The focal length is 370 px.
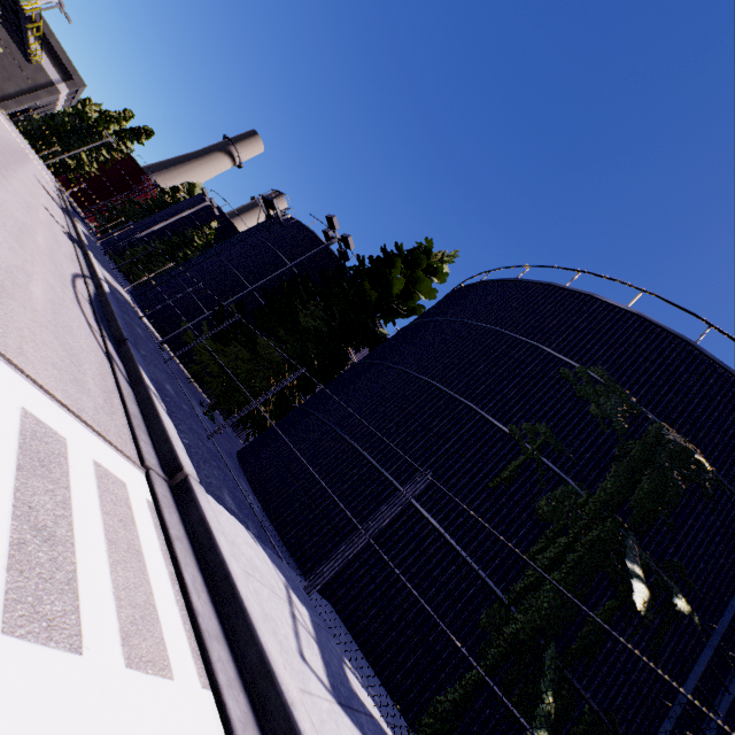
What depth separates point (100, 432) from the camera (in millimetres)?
3734

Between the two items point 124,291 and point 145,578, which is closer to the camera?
point 145,578

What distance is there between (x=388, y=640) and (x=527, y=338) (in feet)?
29.7

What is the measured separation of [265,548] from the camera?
5691mm

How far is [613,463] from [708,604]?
11.4 ft

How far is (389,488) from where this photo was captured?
30.3 ft

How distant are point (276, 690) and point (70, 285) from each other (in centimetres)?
869

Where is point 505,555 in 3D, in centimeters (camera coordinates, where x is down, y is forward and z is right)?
(413, 809, 304)

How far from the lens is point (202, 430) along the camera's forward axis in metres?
9.91

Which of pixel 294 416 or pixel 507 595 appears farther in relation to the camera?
pixel 294 416

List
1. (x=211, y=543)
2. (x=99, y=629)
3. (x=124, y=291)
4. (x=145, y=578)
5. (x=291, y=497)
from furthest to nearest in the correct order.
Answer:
(x=124, y=291) > (x=291, y=497) > (x=211, y=543) > (x=145, y=578) > (x=99, y=629)

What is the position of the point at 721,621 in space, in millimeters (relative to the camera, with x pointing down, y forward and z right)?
(5467, 7898, 7615)

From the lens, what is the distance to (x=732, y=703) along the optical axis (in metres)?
8.15

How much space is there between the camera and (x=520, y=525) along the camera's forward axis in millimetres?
8398

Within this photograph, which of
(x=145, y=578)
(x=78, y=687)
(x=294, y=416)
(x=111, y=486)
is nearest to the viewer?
(x=78, y=687)

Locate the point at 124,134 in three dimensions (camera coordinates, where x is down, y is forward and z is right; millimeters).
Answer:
(-37613, 59438, -39284)

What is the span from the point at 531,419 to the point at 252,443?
31.9ft

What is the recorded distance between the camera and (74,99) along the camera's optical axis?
62719 millimetres

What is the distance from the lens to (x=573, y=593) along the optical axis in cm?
771

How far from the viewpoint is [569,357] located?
10.9 metres

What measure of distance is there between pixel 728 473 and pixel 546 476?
481cm

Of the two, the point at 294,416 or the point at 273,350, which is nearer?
the point at 294,416

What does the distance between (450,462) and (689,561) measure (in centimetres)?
571
